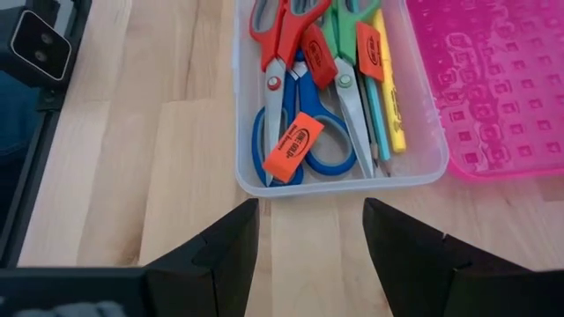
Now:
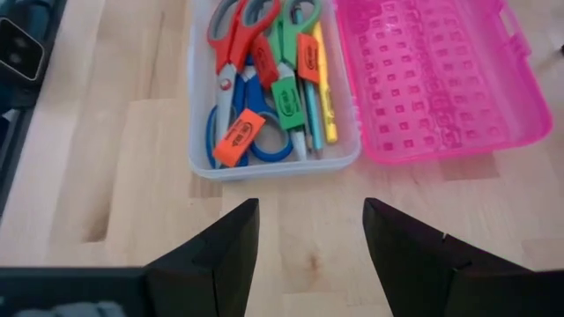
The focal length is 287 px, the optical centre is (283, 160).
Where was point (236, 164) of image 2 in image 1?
[291, 178]
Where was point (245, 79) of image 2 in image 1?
[295, 77]
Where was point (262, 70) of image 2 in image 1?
[316, 67]
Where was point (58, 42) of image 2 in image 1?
[85, 38]
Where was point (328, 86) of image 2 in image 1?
[393, 85]
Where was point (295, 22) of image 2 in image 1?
[351, 10]
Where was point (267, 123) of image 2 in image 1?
[325, 129]
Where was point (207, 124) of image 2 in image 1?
[253, 129]
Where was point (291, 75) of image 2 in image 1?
[350, 72]
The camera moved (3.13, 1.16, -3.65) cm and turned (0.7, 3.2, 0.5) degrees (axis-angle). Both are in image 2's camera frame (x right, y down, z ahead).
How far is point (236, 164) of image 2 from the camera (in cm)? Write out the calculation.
Same point in image 1: (291, 178)
Lens distortion: small
With the camera's turn undone = (291, 178) rotated by (-0.7, -3.2, -0.5) degrees = (275, 182)
Shift in x = 275 − 236 = 39 px
Pixels from centre = 275 − 283 = -8 px
Depth = (focal length × move right − pixels from centre × move ahead) / shift = (287 × 3.13 − (-8) × (-3.65)) / 39 = (898.31 − 29.2) / 39 = 869.11 / 39 = 22.3 cm
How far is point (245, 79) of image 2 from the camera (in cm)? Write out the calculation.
Same point in image 1: (295, 77)
Lens distortion: small
With the camera's turn undone = (295, 77) rotated by (-0.7, -3.2, -0.5) degrees = (278, 81)
Shift in x = 278 − 245 = 33 px
Pixels from centre = 278 − 283 = -5 px
Depth = (focal length × move right − pixels from centre × move ahead) / shift = (287 × 3.13 − (-5) × (-3.65)) / 33 = (898.31 − 18.25) / 33 = 880.06 / 33 = 26.7 cm
